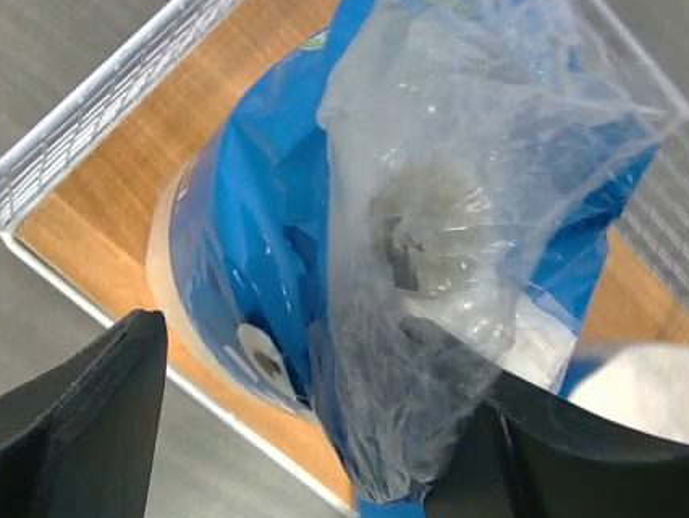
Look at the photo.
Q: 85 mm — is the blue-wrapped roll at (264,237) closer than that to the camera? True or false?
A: false
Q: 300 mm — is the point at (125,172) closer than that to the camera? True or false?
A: true
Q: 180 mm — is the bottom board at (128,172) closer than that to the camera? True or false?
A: false
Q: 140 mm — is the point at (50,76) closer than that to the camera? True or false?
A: false
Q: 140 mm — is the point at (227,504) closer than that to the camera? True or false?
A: false
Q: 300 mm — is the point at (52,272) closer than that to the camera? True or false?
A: true
